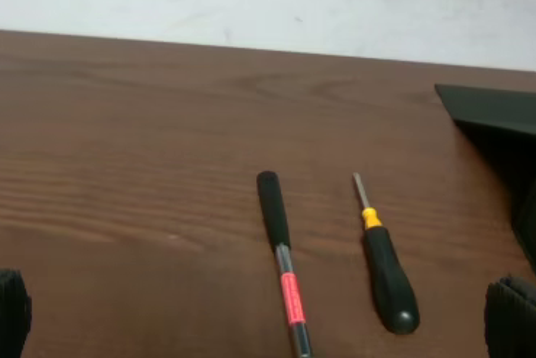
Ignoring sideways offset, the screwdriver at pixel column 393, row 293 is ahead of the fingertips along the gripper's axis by 13.8 centimeters.
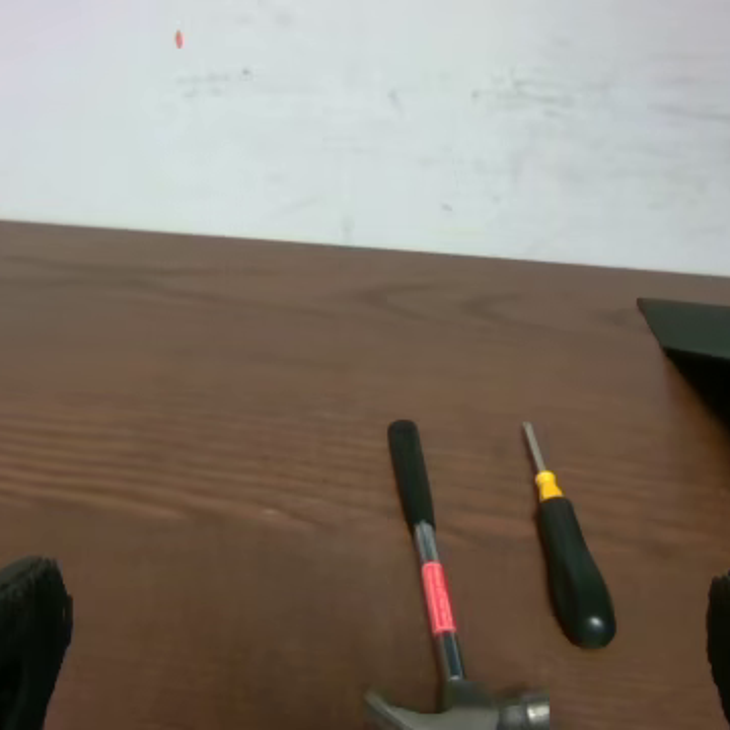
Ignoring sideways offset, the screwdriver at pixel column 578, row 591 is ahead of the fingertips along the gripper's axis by 13.8 centimeters.
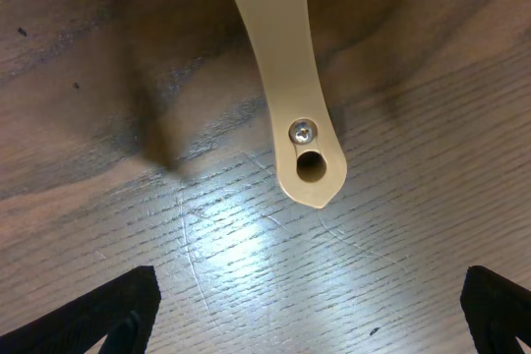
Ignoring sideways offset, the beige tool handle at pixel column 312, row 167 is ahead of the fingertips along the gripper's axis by 3.4 centimeters.
